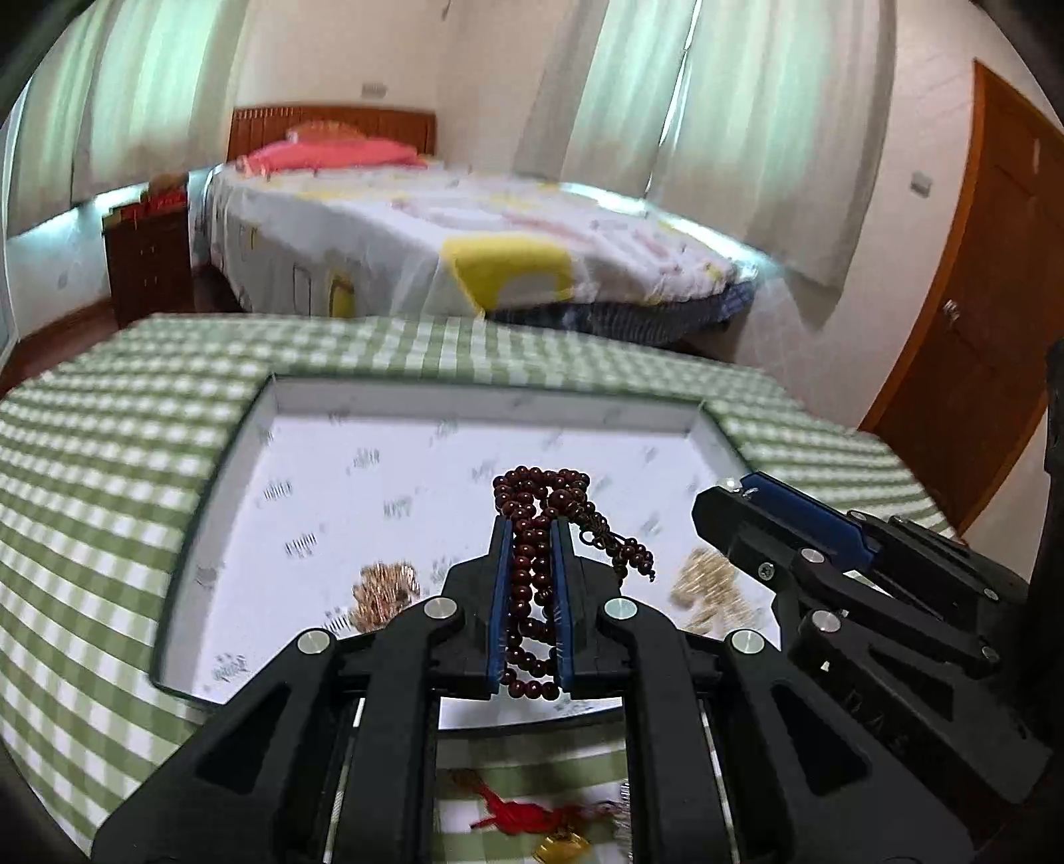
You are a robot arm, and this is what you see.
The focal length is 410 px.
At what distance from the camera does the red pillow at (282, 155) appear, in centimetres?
128.6
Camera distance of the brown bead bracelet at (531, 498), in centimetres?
13.3
